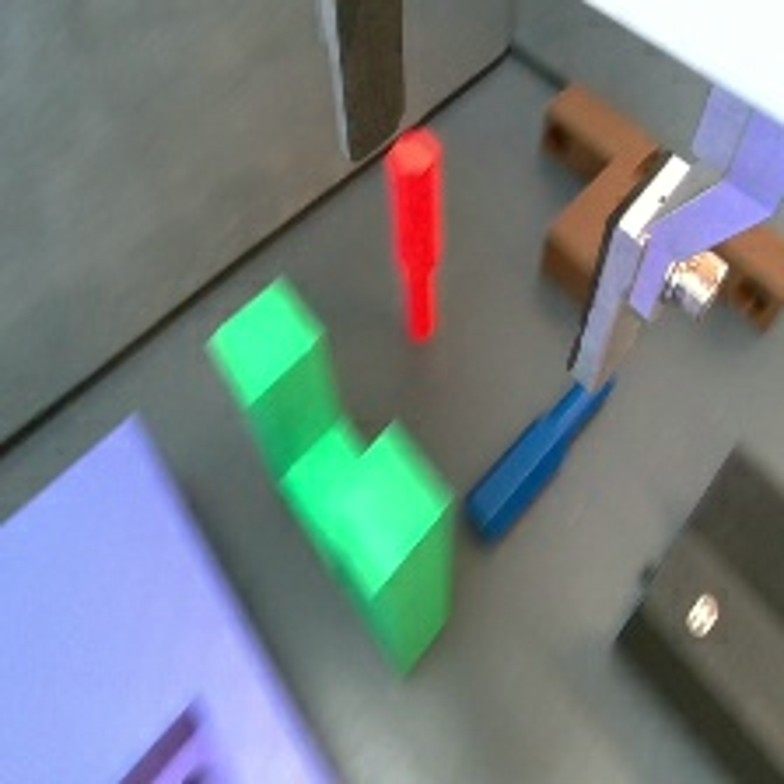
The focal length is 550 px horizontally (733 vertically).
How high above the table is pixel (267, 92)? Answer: approximately 5.4 centimeters
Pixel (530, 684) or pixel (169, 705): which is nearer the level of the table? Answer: pixel (530, 684)
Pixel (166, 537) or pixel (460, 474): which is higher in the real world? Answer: pixel (166, 537)
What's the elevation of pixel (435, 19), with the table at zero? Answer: approximately 4.5 centimeters
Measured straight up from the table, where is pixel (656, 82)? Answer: approximately 2.9 centimeters
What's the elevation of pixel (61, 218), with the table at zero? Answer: approximately 5.6 centimeters
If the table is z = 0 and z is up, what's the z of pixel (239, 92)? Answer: approximately 6.0 centimeters
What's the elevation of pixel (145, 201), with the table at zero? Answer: approximately 4.5 centimeters
